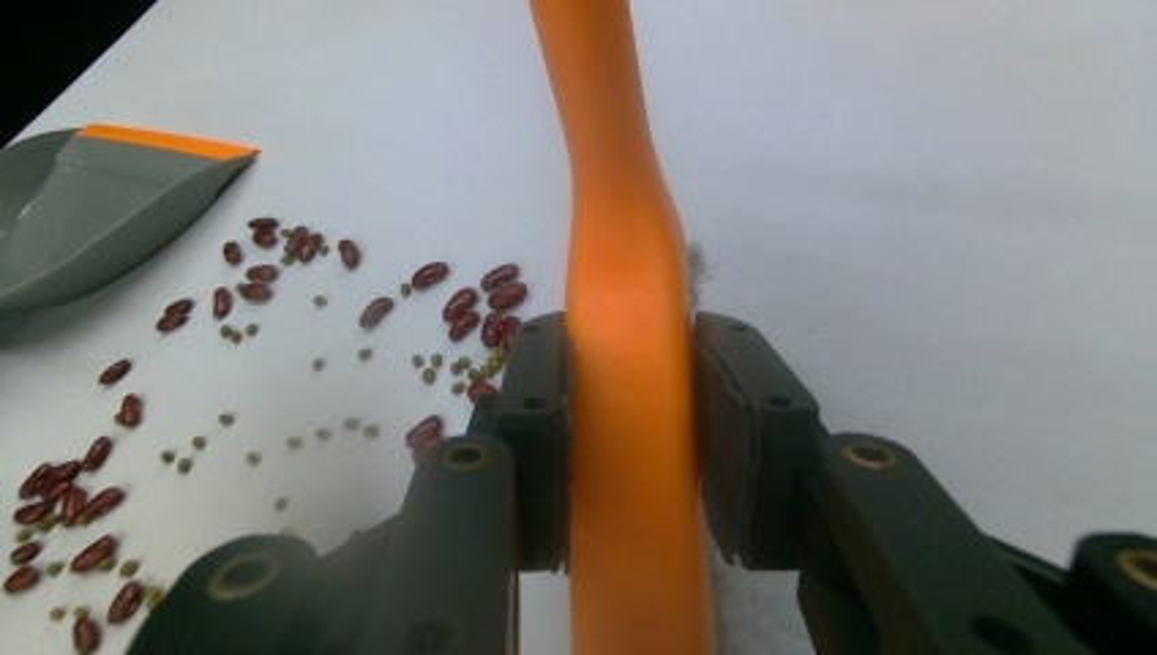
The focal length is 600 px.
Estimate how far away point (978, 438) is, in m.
0.164
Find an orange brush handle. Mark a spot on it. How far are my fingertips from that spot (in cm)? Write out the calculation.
Where the fingertips would meet: pixel (624, 360), depth ≈ 11.2 cm
Orange brush handle: pixel (639, 585), depth ≈ 8.4 cm
Ahead = object depth - fingertip depth = 8.4 - 11.2 = -2.8 cm
Right of the fingertips ≈ 0.0 cm
Down from the fingertips ≈ 3.0 cm
Straight-line distance = √(ahead² + right² + down²) = √((-2.8)² + 0.0² + 3.0²) = 4.1 cm
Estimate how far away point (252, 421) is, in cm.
23.9
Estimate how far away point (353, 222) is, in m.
0.285
